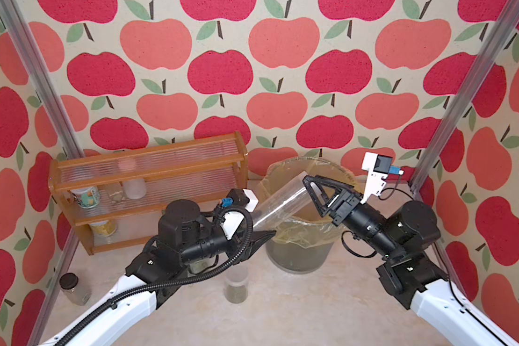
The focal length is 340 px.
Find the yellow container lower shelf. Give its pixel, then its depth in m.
(103, 229), 1.038 m
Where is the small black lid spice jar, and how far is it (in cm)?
(80, 295), 91.0 cm
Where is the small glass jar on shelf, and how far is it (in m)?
(118, 199), 0.965 m
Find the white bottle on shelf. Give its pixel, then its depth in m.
(135, 189), 0.969 m
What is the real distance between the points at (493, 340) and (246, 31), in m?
0.836
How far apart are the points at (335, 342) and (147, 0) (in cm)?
96.8
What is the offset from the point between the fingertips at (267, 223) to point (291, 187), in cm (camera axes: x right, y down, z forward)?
4.2, -7.0, -3.9
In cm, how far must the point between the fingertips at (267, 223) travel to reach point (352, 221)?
16.5
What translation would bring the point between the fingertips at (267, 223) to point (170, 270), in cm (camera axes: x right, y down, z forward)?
-17.1, 7.2, -13.6
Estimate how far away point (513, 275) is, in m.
0.820
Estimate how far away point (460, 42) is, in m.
0.898
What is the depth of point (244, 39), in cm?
90.3
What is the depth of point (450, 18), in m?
0.860
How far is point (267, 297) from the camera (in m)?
0.952
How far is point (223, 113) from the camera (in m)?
1.066
